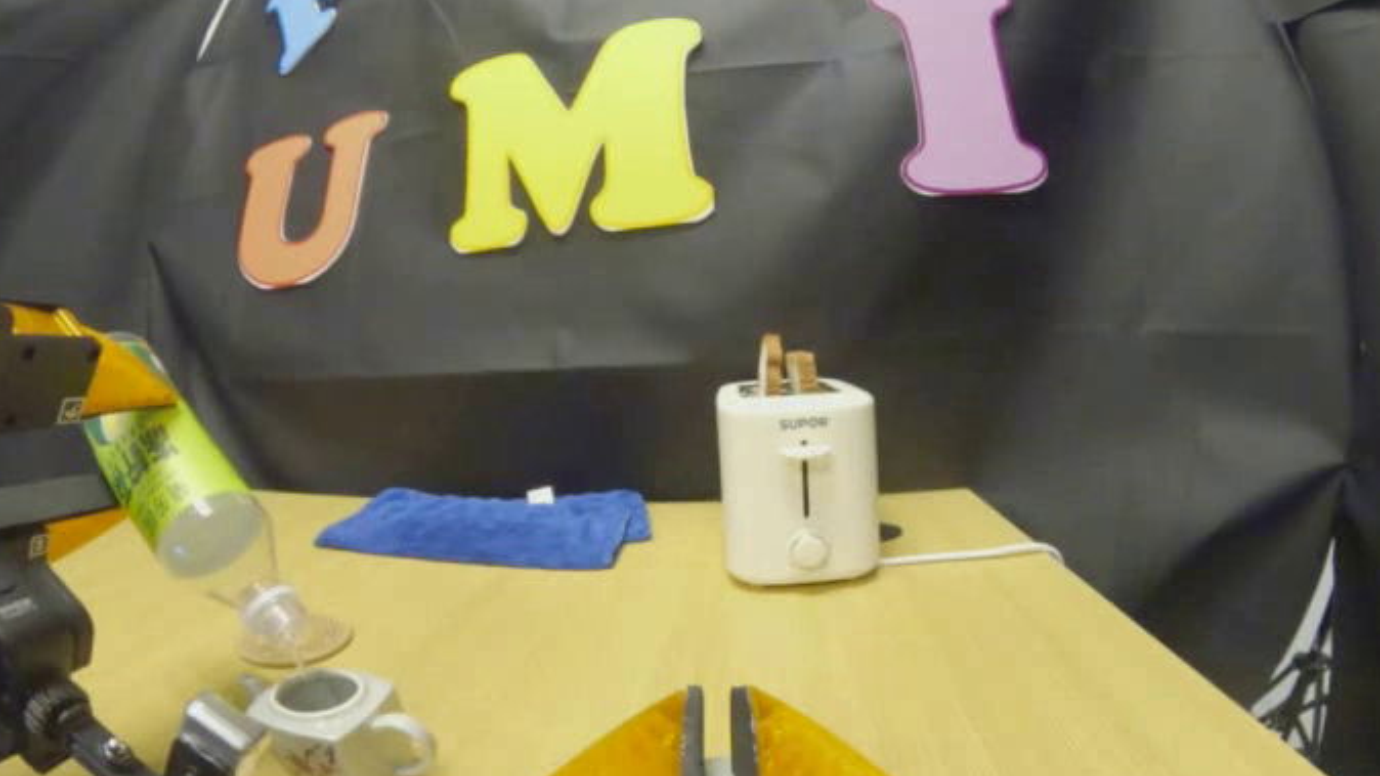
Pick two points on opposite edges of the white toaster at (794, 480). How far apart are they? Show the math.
Actual span ≈ 12.4 cm
Opposite edges: (720, 486), (878, 475)
Apparent span = sqrt((878 - 720)^2 + (486 - 475)^2) = 158 px
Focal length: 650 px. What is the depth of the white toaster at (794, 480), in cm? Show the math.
Depth = focal length * actual span / apparent span = 650 * 12.4 / 158 = 51.0 cm
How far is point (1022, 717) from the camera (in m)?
0.27
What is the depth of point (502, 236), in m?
0.77
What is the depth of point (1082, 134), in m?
0.57
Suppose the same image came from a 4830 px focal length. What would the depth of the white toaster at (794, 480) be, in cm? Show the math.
Depth = focal length * actual span / apparent span = 4830 * 12.4 / 158 = 379.1 cm
